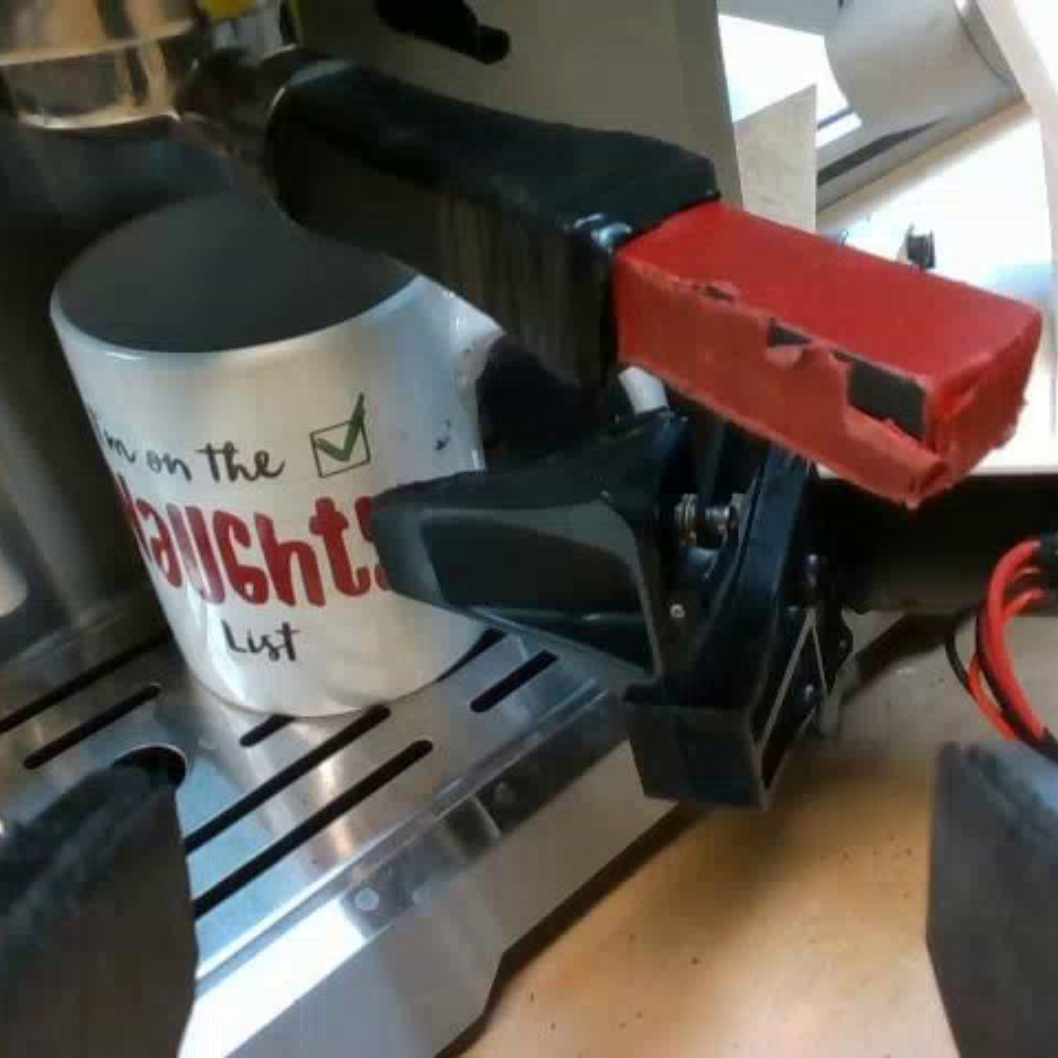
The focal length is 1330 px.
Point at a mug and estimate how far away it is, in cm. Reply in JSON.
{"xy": [270, 373], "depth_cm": 24.7}
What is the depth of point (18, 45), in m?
0.180
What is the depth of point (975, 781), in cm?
10.8
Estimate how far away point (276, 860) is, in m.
0.278
